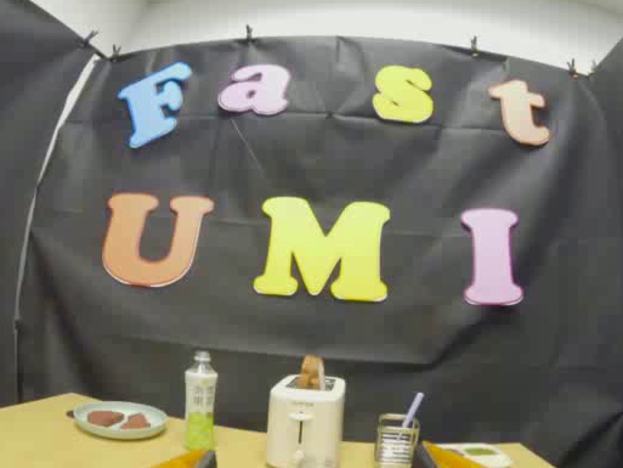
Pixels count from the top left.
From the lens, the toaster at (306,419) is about 54 centimetres away.
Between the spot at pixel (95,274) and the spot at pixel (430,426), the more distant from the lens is the spot at pixel (95,274).
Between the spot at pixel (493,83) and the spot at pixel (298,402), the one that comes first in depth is the spot at pixel (298,402).
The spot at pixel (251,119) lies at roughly 108 centimetres from the camera.
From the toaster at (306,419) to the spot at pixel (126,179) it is 91 centimetres.
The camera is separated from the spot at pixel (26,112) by 94 centimetres.
